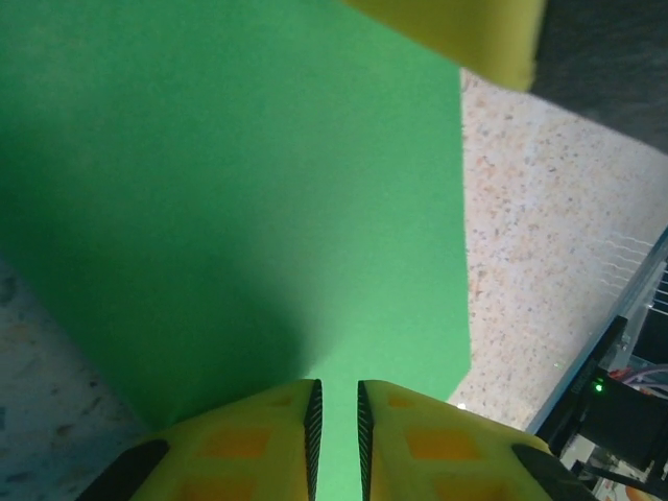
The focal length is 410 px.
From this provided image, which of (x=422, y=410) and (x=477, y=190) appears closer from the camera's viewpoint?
(x=422, y=410)

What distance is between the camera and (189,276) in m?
0.07

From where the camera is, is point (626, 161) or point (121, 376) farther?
point (626, 161)

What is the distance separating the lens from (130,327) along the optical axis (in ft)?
0.21

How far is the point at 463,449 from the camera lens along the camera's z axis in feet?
0.21

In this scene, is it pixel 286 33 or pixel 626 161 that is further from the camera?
pixel 626 161

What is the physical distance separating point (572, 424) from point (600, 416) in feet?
0.08

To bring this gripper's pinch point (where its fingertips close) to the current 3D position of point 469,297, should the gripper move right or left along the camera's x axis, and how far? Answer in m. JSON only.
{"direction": "right", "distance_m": 0.048}

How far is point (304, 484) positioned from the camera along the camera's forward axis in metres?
0.07

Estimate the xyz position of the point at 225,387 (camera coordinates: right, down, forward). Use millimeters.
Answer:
(-21, 27, 80)

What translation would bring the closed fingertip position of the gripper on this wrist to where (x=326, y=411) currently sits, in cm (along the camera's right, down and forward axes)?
(-0.3, 0.9, 1.5)

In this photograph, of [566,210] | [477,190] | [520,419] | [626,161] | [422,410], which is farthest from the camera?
[520,419]

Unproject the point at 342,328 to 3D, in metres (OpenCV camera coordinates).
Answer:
(0.002, 0.019, 0.101)

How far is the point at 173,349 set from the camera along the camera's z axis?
2.71 inches

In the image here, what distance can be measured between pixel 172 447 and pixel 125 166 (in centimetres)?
4.2

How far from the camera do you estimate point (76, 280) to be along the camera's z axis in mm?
55

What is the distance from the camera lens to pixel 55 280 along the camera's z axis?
0.05m

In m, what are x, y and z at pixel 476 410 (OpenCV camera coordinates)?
(0.071, 0.080, 0.202)

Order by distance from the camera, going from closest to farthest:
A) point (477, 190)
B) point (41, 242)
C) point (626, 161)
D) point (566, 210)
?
1. point (41, 242)
2. point (477, 190)
3. point (566, 210)
4. point (626, 161)

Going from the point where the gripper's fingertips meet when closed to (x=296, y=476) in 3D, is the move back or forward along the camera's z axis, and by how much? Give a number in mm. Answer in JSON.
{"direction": "back", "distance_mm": 34}

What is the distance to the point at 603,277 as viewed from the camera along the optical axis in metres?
0.31

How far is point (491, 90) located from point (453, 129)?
0.060ft

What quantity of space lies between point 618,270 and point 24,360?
15.75 inches

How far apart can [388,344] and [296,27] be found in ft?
0.28

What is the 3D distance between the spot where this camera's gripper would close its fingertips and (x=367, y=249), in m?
0.04

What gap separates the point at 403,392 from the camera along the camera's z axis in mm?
81

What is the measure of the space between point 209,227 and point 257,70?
2.6 centimetres
